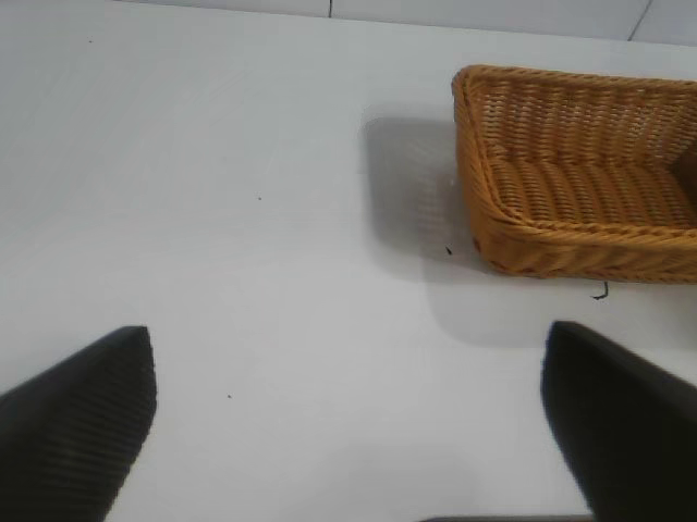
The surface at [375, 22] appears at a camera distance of 26.4 inches.
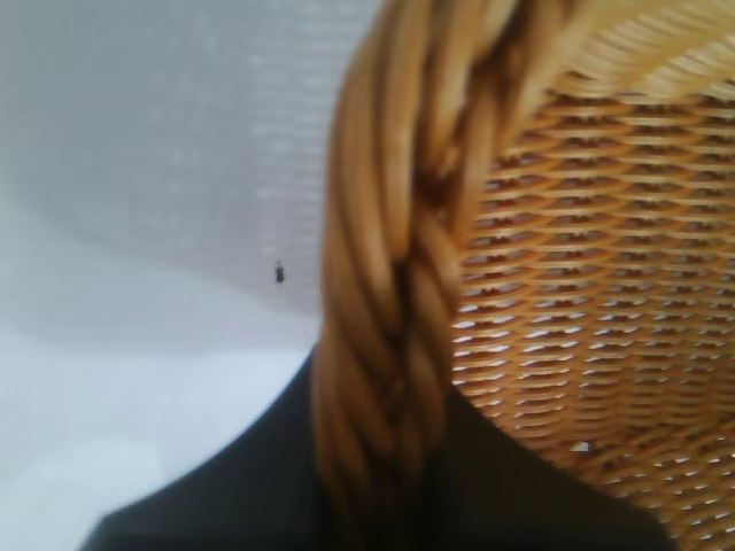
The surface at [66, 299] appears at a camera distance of 7.4 inches.
